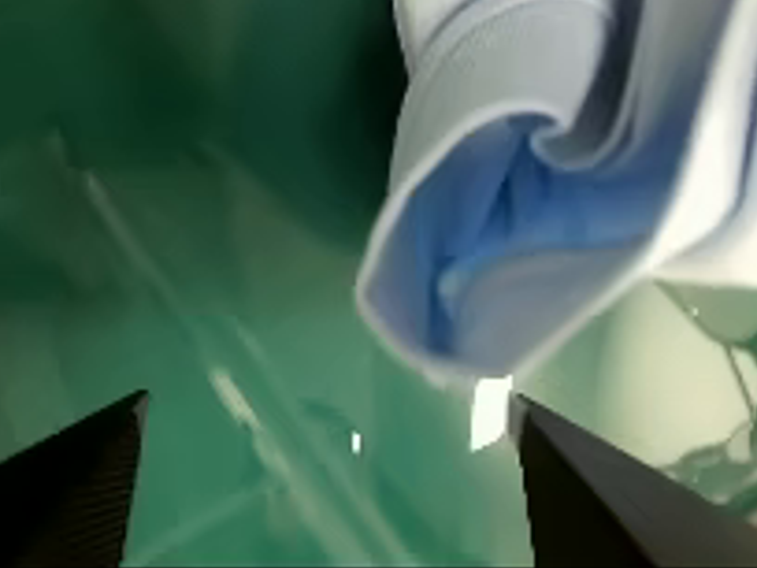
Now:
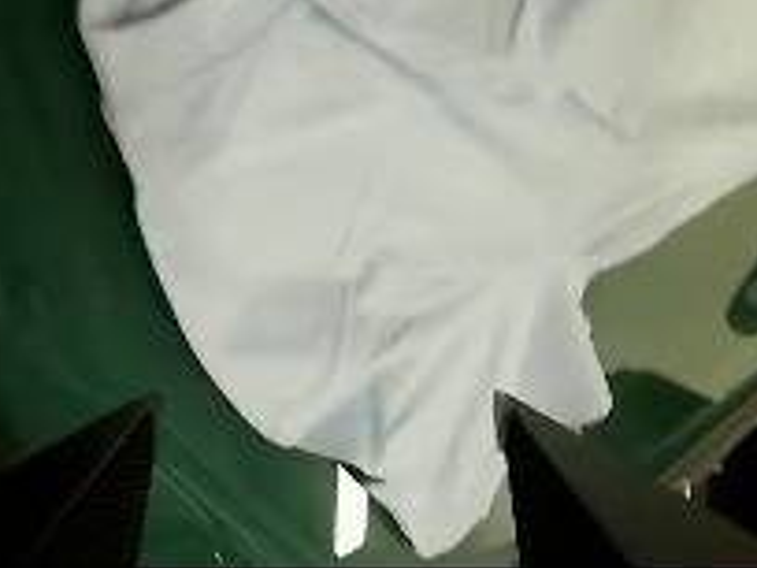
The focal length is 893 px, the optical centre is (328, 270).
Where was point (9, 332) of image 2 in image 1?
out of view
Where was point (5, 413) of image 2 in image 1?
out of view
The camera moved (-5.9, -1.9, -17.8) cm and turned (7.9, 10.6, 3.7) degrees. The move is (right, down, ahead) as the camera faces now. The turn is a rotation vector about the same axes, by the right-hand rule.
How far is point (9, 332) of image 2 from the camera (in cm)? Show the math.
In image 1: out of view, so can't triangulate
Depth by eye ≈ 25.7 cm
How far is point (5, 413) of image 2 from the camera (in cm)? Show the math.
In image 1: out of view, so can't triangulate
Depth by eye ≈ 26.6 cm
